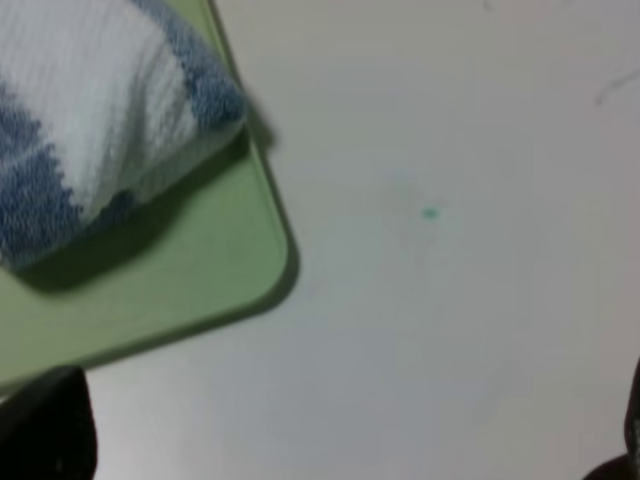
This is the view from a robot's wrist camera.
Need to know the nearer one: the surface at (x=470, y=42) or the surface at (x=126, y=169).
the surface at (x=126, y=169)
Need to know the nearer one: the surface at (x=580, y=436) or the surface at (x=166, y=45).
the surface at (x=580, y=436)
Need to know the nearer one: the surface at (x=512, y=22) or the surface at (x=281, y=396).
the surface at (x=281, y=396)
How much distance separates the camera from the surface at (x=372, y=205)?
40.3 centimetres
